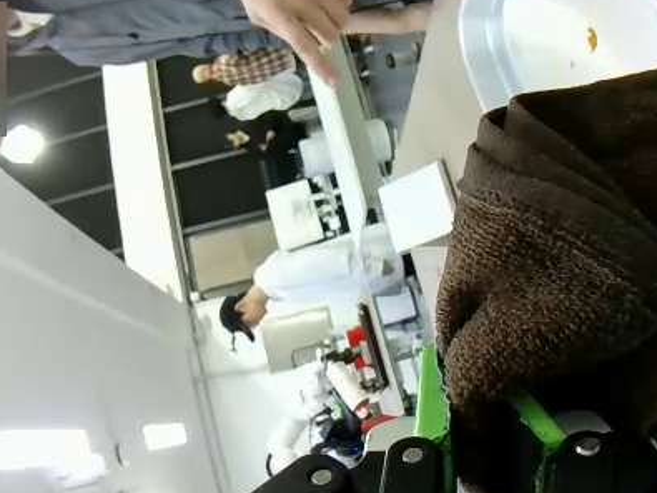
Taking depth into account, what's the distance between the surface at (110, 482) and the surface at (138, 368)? Approximately 4.5 ft.
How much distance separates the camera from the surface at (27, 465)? Approximately 8.4 ft.
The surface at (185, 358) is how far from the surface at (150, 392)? Approximately 4.6 ft.
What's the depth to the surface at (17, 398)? Approximately 8.9 ft.
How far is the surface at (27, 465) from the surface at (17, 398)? Approximately 1.1 ft.
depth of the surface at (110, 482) Approximately 11.2 ft.
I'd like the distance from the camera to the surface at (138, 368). Approximately 15.4 ft.
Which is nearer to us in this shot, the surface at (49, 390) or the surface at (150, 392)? The surface at (49, 390).
